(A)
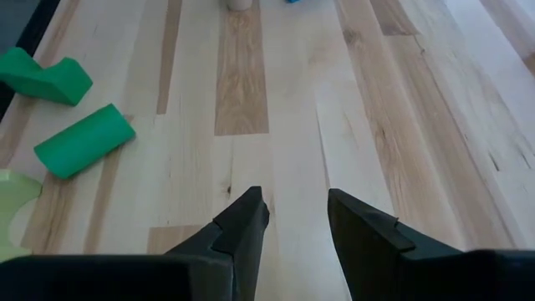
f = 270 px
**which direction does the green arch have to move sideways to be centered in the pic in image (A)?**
right

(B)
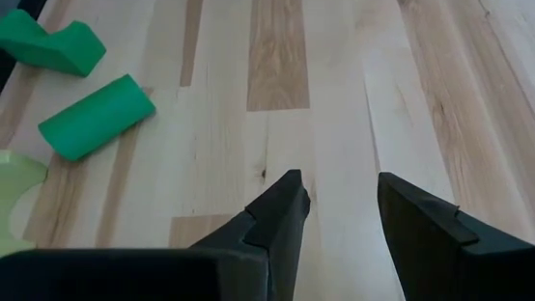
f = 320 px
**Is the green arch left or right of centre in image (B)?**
left

